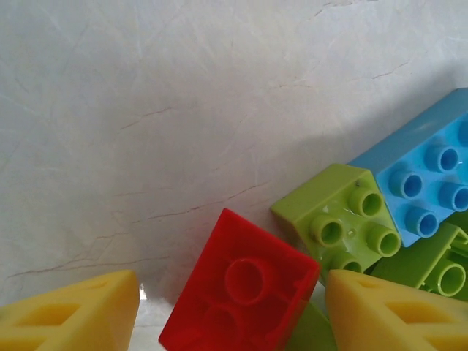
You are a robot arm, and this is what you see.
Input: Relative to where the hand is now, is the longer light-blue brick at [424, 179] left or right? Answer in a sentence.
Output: To grasp the longer light-blue brick at [424, 179], the jaws have to slide right.
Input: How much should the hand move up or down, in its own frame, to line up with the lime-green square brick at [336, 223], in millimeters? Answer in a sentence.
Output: In the gripper's frame, the vertical correction needed to align with the lime-green square brick at [336, 223] is 20 mm up.
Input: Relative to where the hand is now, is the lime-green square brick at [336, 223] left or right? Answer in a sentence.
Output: To grasp the lime-green square brick at [336, 223], the jaws have to slide right.
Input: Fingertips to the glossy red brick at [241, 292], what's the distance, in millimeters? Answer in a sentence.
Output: Measured at the fingertips, my distance to the glossy red brick at [241, 292] is 13 mm.
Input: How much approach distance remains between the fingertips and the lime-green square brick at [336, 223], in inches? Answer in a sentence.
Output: Projected onto the approach axis, the distance from the fingertips to the lime-green square brick at [336, 223] comes to 0.2 in.
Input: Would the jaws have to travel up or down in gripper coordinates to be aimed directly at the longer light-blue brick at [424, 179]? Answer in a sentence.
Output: To aim directly at the longer light-blue brick at [424, 179], the end effector must shift, in its own frame, up.
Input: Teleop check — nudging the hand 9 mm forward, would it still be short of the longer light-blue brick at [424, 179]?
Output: Yes
